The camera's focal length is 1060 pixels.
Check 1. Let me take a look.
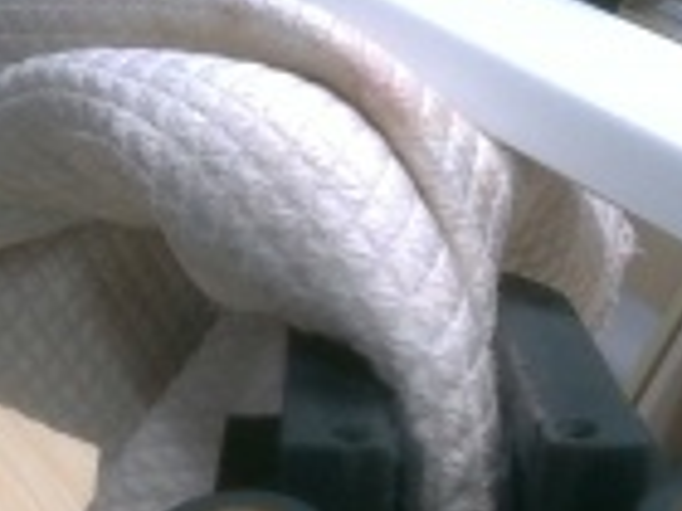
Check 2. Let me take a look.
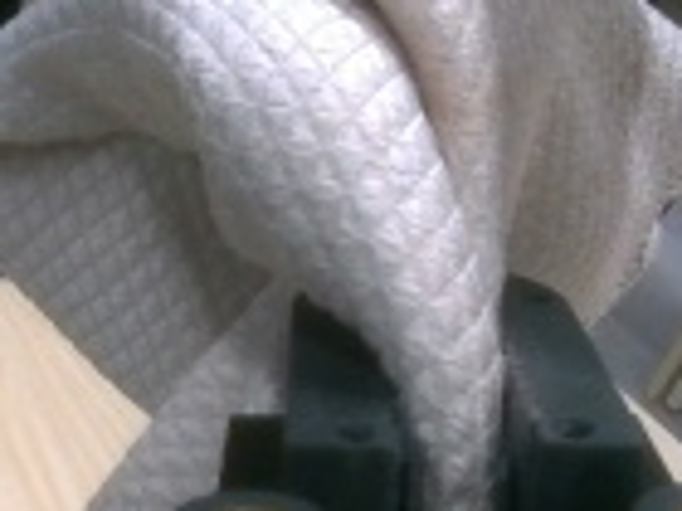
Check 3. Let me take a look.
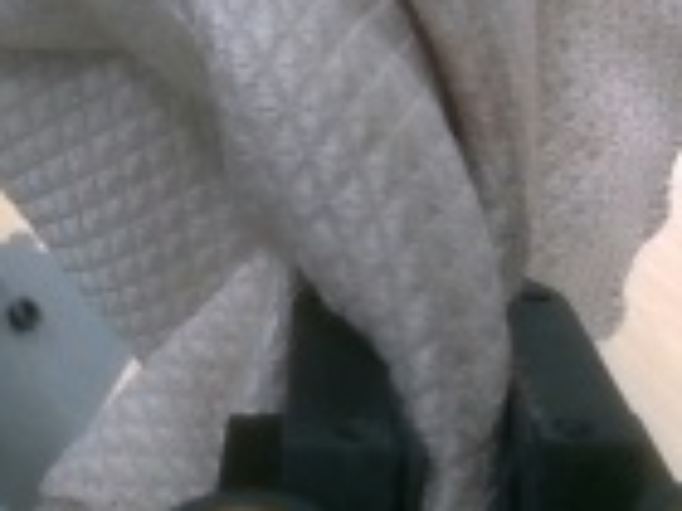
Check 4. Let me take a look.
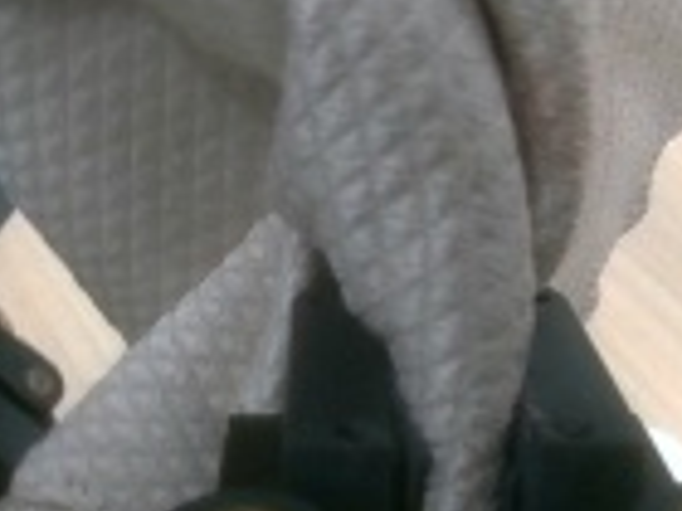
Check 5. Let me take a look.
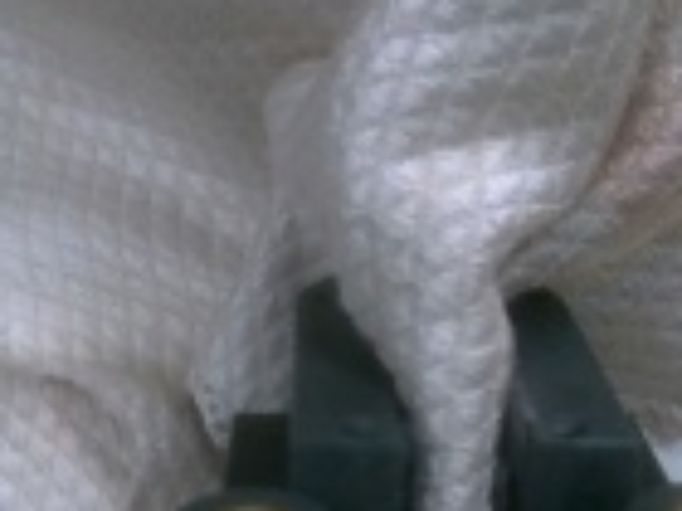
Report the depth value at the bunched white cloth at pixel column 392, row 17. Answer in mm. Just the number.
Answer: 78
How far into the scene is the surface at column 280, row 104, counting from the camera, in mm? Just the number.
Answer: 94
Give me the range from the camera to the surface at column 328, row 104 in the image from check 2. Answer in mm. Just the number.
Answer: 83
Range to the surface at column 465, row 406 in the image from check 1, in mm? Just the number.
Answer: 81
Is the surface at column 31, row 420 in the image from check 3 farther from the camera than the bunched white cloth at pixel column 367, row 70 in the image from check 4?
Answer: yes
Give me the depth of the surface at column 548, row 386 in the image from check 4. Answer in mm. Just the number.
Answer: 79
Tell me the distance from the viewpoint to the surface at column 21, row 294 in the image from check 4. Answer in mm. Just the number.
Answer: 279
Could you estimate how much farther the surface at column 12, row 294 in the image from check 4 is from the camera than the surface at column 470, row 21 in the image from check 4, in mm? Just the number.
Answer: 201
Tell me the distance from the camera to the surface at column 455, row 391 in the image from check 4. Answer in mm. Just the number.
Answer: 80
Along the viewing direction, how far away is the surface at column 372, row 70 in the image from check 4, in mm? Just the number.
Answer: 76
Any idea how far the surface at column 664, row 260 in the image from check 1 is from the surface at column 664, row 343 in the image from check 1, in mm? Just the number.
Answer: 141
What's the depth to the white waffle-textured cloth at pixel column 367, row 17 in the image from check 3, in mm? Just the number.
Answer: 84
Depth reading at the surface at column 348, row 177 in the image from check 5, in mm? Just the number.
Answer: 81
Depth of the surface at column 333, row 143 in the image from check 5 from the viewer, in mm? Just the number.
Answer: 82
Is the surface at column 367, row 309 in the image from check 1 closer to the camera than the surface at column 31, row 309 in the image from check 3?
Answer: yes
